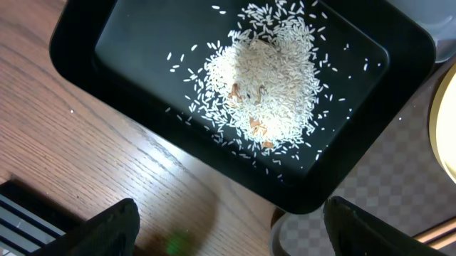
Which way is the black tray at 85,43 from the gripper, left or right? Left!
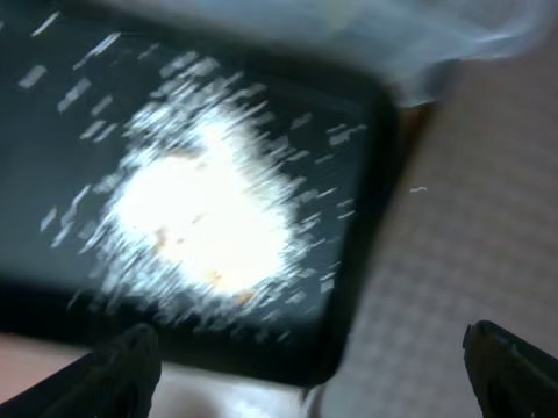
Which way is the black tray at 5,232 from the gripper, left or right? Left!
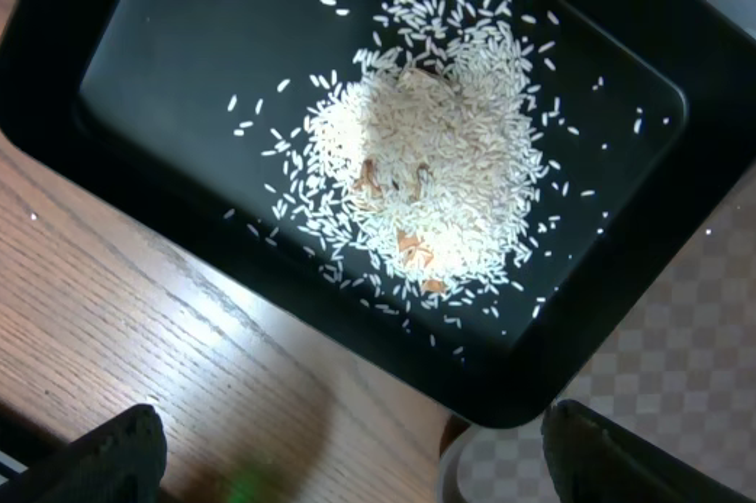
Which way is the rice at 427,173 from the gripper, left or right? Right!
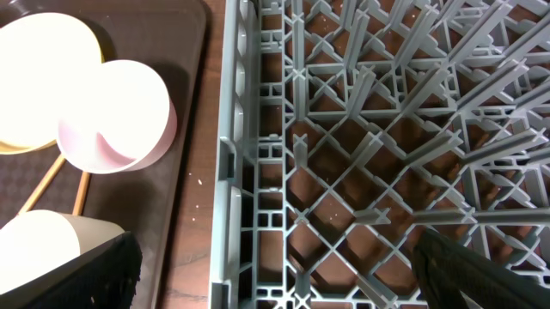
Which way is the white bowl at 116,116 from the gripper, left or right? Left!
